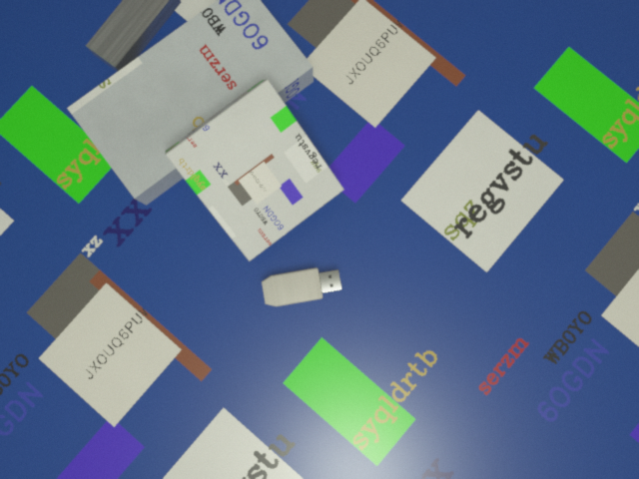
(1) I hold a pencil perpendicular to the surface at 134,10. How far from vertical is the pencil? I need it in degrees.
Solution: 0 deg
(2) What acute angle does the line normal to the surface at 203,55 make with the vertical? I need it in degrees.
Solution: 0 deg
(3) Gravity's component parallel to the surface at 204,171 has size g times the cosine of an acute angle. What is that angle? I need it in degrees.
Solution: 67 deg
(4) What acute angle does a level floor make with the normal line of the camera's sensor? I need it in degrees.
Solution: 84 deg
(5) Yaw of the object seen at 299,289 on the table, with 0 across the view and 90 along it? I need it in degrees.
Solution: 10 deg
